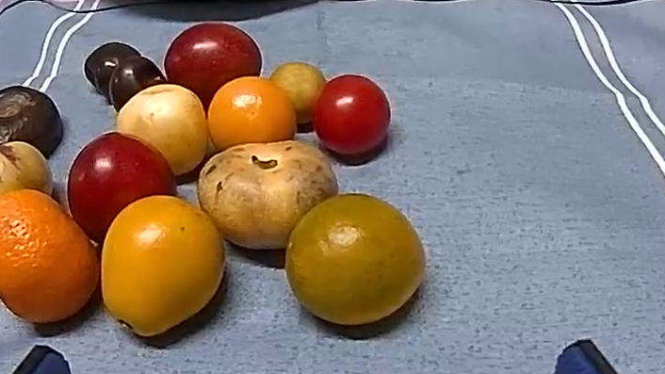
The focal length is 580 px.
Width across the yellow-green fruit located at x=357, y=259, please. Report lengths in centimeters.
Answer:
My estimate is 3.8 centimeters.
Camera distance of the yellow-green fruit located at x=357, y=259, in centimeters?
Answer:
Maybe 15.5 centimeters.
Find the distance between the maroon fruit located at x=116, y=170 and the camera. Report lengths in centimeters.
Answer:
Close to 18.5 centimeters.
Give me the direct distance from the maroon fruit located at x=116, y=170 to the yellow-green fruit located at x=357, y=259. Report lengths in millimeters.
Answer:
My estimate is 87 millimeters.
